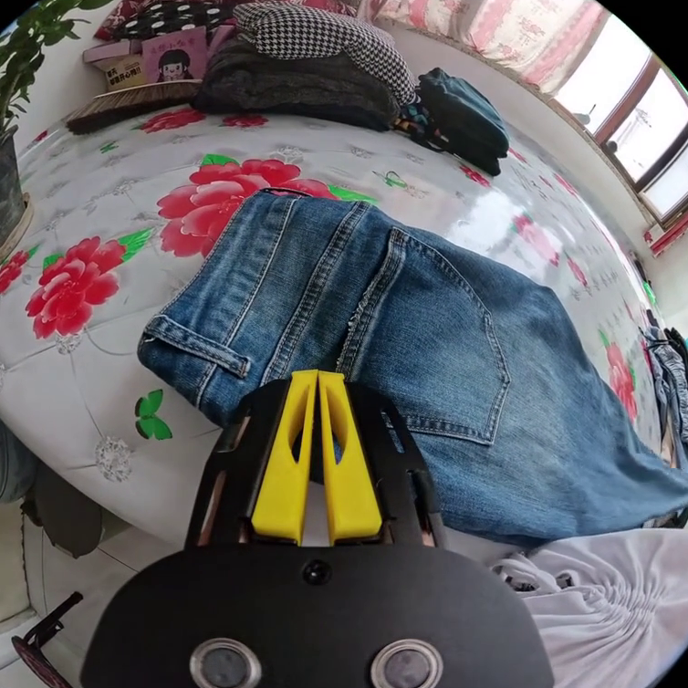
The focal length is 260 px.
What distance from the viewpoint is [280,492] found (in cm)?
6.3

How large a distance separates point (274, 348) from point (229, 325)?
3.4cm

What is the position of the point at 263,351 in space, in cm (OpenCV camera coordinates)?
(-5.3, 0.4, 16.3)

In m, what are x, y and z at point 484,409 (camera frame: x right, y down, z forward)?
(0.125, 0.054, 0.203)

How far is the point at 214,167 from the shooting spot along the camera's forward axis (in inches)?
11.40

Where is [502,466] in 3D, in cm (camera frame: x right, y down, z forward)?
(14.2, 10.3, 18.6)

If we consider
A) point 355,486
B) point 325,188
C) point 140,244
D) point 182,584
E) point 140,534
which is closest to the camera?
point 182,584

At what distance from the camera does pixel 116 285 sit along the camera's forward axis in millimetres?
190

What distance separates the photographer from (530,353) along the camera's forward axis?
25.7 centimetres

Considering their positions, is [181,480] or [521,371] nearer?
[181,480]

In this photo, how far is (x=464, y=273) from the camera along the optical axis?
0.231 metres

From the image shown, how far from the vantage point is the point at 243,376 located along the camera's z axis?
14.4 cm

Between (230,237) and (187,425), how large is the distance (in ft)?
0.502

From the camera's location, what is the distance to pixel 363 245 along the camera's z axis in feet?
0.666

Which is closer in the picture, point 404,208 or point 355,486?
point 355,486

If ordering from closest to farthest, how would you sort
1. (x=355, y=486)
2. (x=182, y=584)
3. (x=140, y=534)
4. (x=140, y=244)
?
(x=182, y=584) < (x=355, y=486) < (x=140, y=534) < (x=140, y=244)

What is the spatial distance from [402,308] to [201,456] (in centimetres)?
18.9

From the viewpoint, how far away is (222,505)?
5.7 cm

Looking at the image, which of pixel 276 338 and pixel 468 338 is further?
pixel 468 338

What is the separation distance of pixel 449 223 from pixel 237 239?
31.6cm

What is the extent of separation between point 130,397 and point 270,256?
15.8 centimetres

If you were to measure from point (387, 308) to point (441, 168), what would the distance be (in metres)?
0.469

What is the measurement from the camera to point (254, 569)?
0.039 m
